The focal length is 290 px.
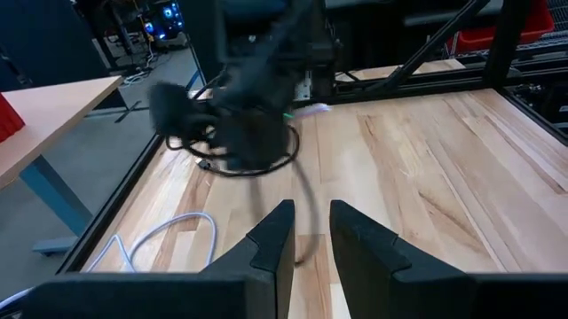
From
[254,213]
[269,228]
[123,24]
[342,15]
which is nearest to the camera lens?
[269,228]

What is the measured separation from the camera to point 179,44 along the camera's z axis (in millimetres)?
4405

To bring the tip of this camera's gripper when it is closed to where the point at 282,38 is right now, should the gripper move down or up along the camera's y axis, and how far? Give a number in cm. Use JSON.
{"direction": "up", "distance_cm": 12.7}

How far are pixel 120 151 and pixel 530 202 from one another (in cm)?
251.8

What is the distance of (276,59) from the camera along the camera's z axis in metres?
0.25

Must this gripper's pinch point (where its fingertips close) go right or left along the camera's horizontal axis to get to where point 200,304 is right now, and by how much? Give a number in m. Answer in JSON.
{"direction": "left", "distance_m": 0.021}

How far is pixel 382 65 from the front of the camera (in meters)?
0.99

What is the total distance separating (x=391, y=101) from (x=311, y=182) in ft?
0.99

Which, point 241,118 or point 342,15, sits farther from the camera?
point 342,15

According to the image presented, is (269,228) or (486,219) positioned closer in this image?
(269,228)

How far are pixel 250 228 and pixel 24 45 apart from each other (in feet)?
11.09

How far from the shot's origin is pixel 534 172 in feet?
1.36

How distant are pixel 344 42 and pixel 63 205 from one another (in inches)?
53.99

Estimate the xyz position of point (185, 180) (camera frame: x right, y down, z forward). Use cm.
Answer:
(-18.0, 3.2, 51.4)

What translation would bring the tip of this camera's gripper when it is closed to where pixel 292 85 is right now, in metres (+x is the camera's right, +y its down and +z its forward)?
(-0.005, -0.088, 0.150)

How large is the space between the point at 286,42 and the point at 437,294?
24.4 centimetres

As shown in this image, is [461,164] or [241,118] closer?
[241,118]

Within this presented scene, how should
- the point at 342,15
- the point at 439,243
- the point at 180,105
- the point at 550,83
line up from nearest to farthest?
the point at 180,105, the point at 439,243, the point at 550,83, the point at 342,15

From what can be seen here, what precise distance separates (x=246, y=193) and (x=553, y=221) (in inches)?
16.11

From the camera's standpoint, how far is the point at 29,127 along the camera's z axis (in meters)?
0.94

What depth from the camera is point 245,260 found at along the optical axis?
0.06 metres

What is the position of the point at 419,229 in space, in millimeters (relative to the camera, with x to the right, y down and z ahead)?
(170, 87, 367)

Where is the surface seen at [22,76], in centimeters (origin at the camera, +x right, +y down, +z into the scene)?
(-253.6, -82.5, 273.6)

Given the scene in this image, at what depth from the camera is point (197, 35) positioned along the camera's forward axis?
237.2 cm

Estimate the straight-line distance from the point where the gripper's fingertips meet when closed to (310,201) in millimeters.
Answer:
325

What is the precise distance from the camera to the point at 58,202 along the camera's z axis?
4.133 feet

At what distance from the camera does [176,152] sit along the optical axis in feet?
1.94
